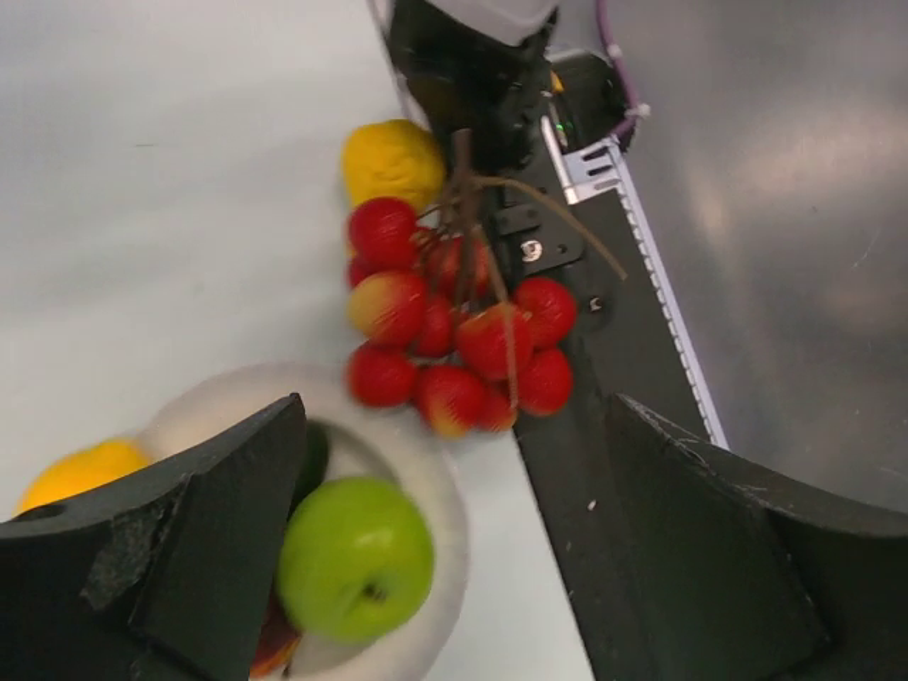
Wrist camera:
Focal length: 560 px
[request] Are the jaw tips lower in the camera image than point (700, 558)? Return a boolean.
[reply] false
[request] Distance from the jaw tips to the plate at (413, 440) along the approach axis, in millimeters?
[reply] 79 millimeters
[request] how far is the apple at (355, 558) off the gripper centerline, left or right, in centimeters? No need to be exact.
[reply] 5 centimeters to the left
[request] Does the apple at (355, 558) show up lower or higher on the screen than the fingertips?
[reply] lower
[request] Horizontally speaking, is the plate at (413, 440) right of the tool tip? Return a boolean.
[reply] false
